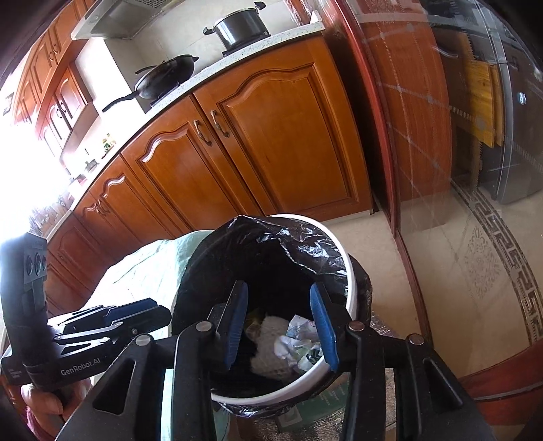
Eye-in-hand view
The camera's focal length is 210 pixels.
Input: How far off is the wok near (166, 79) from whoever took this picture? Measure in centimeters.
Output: It's 63.9 cm away.
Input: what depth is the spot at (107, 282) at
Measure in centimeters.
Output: That's 57.1 cm.
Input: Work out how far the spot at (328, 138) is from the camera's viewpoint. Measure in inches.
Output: 24.5 in or so.
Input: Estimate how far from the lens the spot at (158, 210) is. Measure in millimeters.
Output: 907 mm or so.
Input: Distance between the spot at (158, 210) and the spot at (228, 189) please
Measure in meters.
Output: Best guess: 0.410 m.
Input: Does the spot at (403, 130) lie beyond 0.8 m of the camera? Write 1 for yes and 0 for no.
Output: 0
